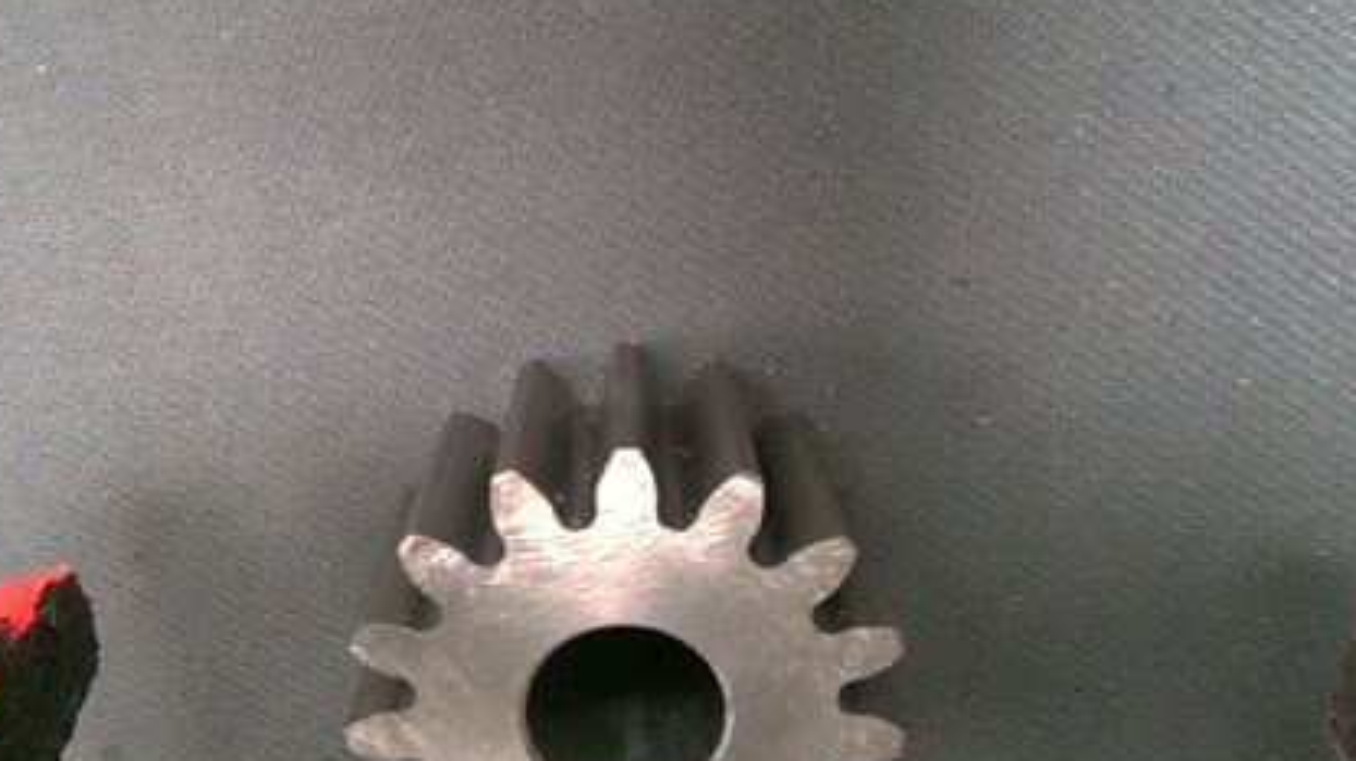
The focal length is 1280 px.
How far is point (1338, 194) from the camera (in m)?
0.108
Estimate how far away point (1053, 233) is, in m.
0.109
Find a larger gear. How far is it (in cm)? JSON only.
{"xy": [625, 716], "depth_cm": 10.4}
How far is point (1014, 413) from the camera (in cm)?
11.4
